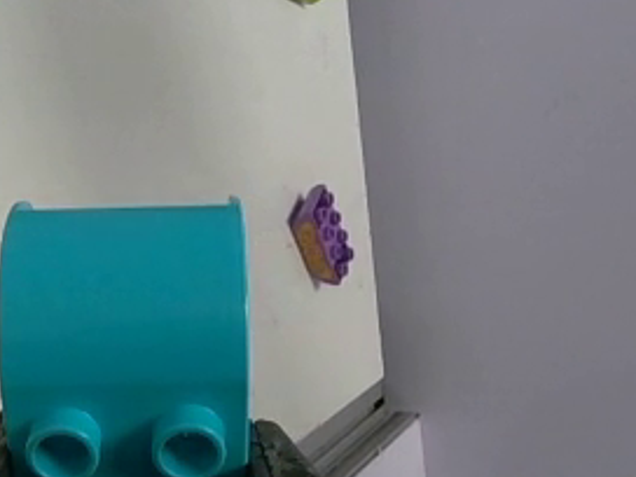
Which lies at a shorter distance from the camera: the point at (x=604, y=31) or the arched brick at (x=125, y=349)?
The arched brick at (x=125, y=349).

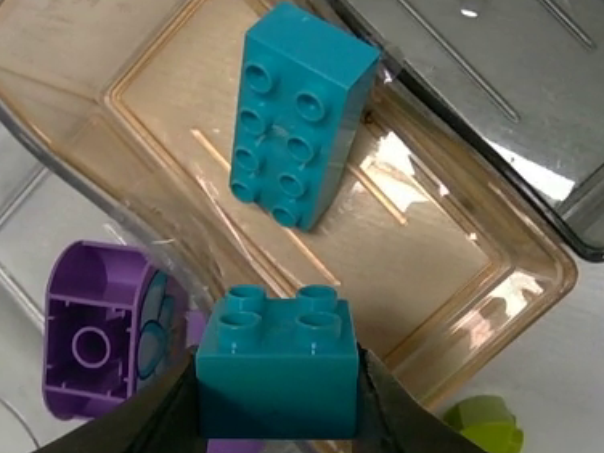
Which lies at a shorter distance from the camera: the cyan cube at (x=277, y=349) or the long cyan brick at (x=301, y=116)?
The cyan cube.

